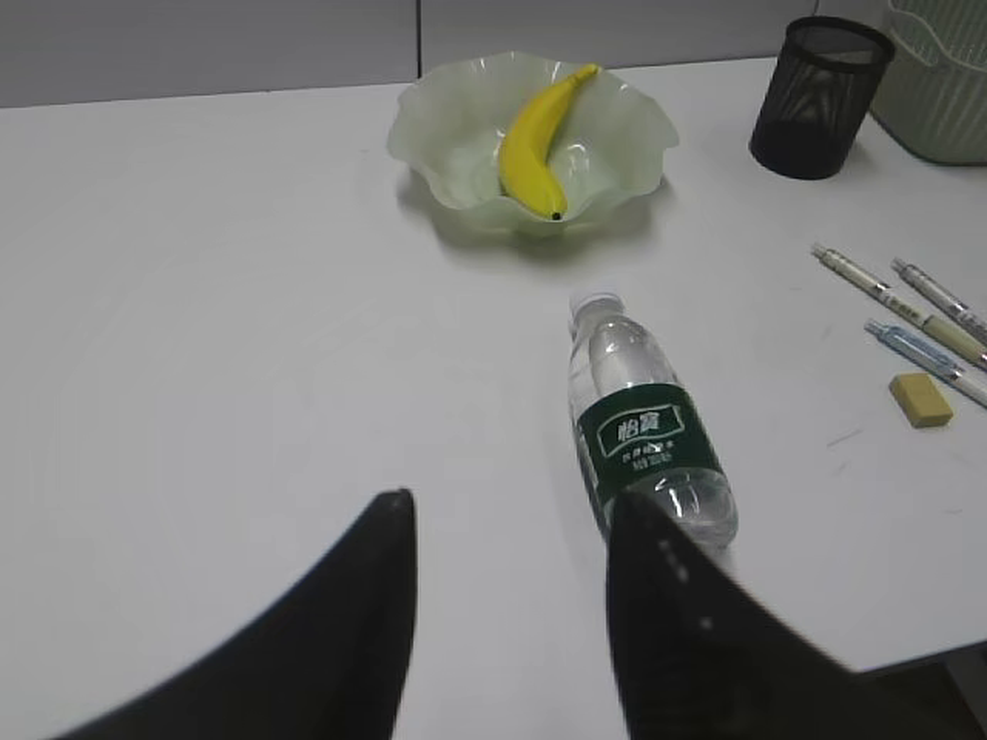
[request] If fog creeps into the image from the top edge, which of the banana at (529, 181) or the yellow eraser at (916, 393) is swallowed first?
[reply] The banana.
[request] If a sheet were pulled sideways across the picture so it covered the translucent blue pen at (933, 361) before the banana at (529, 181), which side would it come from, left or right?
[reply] Right.
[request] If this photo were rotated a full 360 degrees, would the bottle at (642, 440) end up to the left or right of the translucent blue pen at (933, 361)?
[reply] Left.
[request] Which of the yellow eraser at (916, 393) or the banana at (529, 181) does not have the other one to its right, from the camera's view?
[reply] The yellow eraser.
